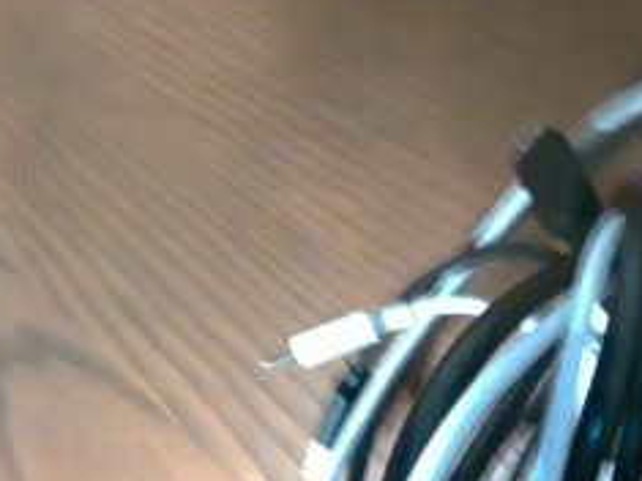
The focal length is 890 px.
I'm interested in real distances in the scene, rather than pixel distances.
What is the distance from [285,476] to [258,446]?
12mm

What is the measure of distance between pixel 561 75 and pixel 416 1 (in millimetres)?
48

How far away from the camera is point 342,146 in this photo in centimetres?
23.9

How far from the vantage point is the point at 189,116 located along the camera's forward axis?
281 millimetres

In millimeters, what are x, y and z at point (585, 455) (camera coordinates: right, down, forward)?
(32, 26, 106)

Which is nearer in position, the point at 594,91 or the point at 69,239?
the point at 594,91

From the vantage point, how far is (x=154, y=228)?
28.3 centimetres

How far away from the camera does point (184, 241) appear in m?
0.272

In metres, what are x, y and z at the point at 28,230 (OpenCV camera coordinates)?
(-0.106, -0.003, 0.328)

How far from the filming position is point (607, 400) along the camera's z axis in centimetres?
10.7

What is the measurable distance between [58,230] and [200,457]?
0.107 m

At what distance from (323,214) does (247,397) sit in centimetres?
5.5

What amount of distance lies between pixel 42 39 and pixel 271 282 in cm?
15.8

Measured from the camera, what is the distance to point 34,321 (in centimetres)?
31.6

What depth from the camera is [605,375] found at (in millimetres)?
108

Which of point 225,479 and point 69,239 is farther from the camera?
point 69,239

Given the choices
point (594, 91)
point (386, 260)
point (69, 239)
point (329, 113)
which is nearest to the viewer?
point (594, 91)

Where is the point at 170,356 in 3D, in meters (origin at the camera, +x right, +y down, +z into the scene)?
(-0.045, 0.035, 0.268)

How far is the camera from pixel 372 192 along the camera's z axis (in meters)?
0.230

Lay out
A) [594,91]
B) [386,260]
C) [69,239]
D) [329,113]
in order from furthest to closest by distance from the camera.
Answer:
[69,239], [329,113], [386,260], [594,91]

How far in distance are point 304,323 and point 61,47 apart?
160 mm

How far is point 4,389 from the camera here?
0.321 metres
